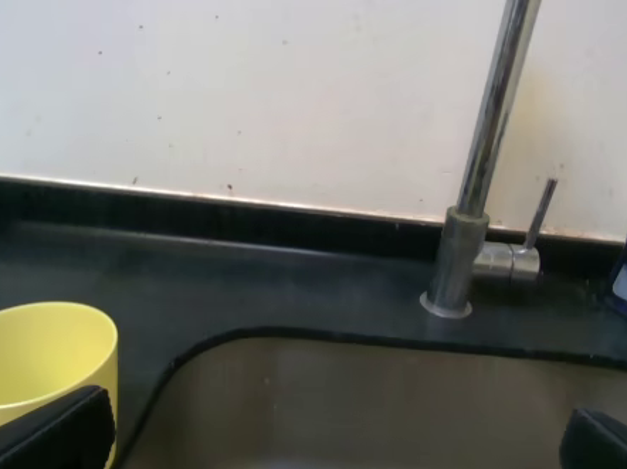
**Suppose a fan blew on the yellow cup at pixel (20, 364) from the side that faces the centre of the picture. Which way would it get pushed, left or right?**
Left

**Would panning the wrist camera slightly right bring the faucet at pixel (488, 156) nearer the image centre?**
Yes

**In a NumPy image array indexed as img[row, col] with row 0 at the top, is the row index of the yellow cup at pixel (20, 364) smaller than that of the faucet at pixel (488, 156)?**
No

**Hit the faucet at pixel (488, 156) from its left side, as seen in the image: would it move toward the picture's middle?**
No

**After exchanging the two side halves of this picture, would the right half contain the yellow cup at pixel (20, 364)?**
Yes

**If a cord tied at the lens exactly reached the faucet at pixel (488, 156), would it be too short for the yellow cup at pixel (20, 364)?**
No

